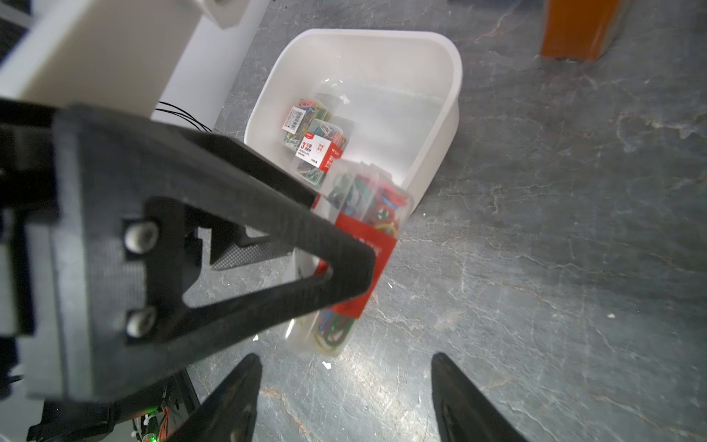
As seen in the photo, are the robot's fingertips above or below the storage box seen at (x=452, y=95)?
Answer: Below
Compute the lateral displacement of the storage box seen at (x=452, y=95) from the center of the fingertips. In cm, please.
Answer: Right by 7.4 centimeters
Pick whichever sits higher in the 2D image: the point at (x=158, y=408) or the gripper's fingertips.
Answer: The gripper's fingertips
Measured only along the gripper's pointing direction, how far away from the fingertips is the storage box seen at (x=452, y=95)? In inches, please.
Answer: Approx. 5.3 inches
